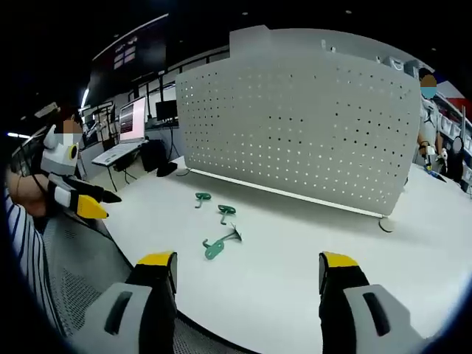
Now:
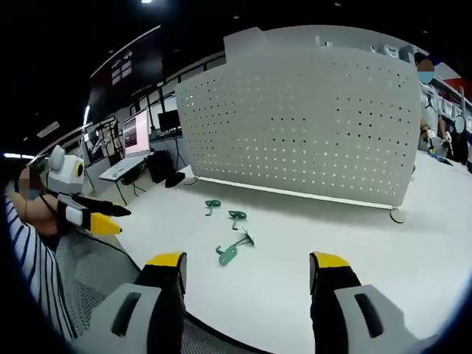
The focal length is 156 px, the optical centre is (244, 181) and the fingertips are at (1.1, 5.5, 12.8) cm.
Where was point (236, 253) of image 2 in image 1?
[223, 247]
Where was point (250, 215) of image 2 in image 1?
[239, 211]
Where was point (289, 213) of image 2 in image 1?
[278, 212]
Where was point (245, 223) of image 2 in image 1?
[233, 218]
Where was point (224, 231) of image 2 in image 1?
[212, 225]
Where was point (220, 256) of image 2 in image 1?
[207, 249]
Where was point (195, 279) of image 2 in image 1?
[182, 273]
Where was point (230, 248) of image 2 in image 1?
[217, 242]
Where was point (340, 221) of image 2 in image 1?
[328, 225]
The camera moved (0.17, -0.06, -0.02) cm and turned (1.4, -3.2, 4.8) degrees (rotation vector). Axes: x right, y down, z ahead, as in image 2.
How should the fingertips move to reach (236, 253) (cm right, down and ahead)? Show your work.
Same point in image 1: (223, 247)
Lens distortion: small
Corrected for the turn = (223, 247) rotated by (-1.4, 3.2, -4.8) degrees = (237, 252)
Shift in x = 237 - 236 = 1 px, too small to triangulate
Depth ≈ 27.3 cm
Right of the camera ≈ -1.6 cm
Down from the camera ≈ 13.6 cm
From the fingertips = (right, down, depth) - fingertips = (-1.6, 13.6, 27.3) - (1.1, 5.5, 12.8) = (-2.7, 8.1, 14.5) cm
If I closed now, would that point be between the fingertips? no
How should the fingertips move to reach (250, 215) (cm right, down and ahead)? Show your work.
Same point in image 1: (239, 211)
Lens distortion: small
Corrected for the turn = (239, 211) rotated by (-1.4, 3.2, -4.8) degrees = (250, 215)
Shift in x = 250 - 250 = 0 px, too small to triangulate
Depth ≈ 36.9 cm
Right of the camera ≈ 1.3 cm
Down from the camera ≈ 8.3 cm
From the fingertips = (right, down, depth) - fingertips = (1.3, 8.3, 36.9) - (1.1, 5.5, 12.8) = (0.2, 2.8, 24.1) cm
If I closed now, would that point be between the fingertips? no
